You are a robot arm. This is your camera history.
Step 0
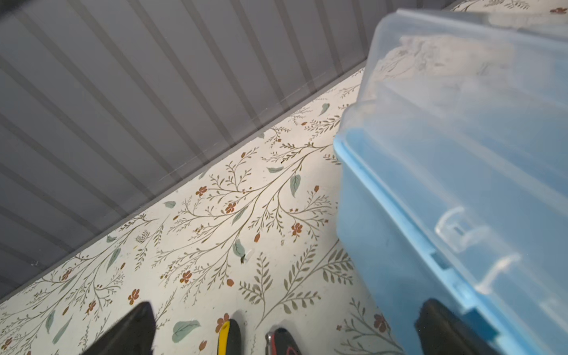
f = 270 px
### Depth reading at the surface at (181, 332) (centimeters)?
Around 27.4 cm.

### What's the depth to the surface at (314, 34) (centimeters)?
Around 41.9 cm.

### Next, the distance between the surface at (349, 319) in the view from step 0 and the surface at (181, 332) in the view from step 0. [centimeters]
Around 16.7 cm.

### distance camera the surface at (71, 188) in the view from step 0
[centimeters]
Around 43.4 cm.

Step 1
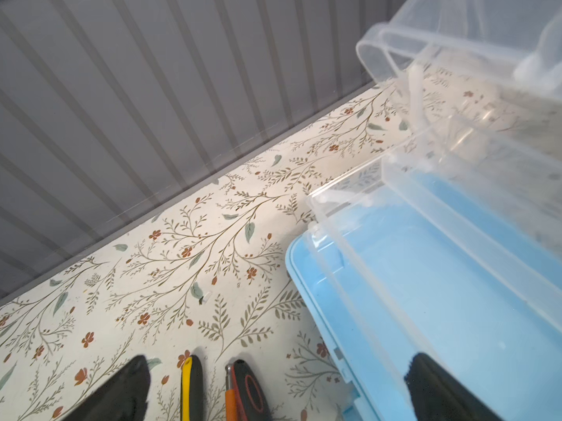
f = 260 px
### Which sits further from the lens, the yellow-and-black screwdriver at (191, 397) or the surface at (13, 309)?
The surface at (13, 309).

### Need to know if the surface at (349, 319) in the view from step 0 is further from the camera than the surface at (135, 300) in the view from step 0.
No.

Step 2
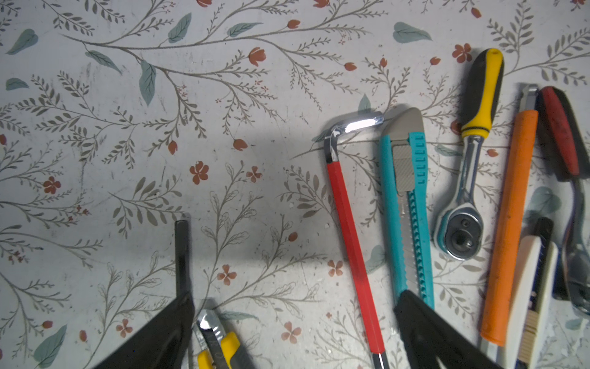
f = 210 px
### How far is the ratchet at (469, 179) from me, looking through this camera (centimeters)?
Around 14.9 cm.

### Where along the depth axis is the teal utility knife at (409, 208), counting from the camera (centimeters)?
Around 15.2 cm.

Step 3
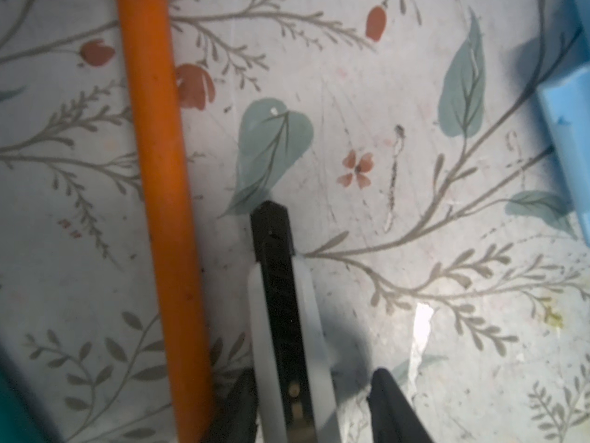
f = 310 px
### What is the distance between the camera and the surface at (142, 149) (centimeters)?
Around 7.9 cm.

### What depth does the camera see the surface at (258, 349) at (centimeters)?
Around 8.7 cm.

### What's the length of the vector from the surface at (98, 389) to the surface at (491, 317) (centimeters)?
Around 12.3 cm.

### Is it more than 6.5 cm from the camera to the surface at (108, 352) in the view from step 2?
Yes.

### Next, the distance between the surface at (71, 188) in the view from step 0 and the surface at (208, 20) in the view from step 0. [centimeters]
Around 32.8 cm.

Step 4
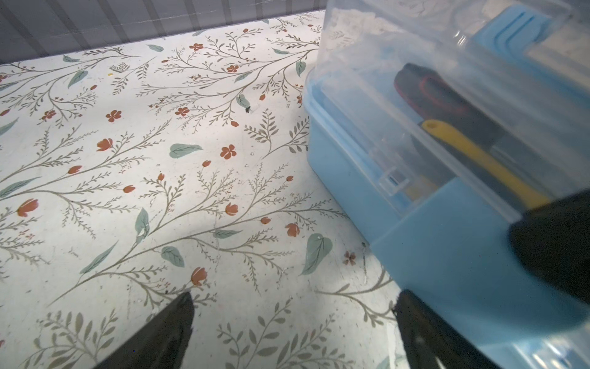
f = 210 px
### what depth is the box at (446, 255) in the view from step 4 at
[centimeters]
Around 8.1 cm.

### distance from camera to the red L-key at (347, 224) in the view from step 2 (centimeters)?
Around 15.0 cm.

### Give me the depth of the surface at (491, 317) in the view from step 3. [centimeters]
Around 10.1 cm.

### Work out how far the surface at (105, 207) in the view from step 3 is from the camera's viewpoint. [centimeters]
Around 8.9 cm.

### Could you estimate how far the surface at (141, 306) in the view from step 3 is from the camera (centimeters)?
Around 9.5 cm.

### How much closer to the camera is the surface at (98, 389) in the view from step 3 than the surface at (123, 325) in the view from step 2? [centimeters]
6.1 cm.

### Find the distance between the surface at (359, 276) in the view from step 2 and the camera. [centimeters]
Around 14.6 cm.

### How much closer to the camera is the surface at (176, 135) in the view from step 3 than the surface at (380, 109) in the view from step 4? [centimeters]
2.6 cm.

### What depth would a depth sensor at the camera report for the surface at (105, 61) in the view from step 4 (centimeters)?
Around 27.8 cm.

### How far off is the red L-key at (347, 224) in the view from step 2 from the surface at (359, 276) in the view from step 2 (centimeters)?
Around 3.5 cm.

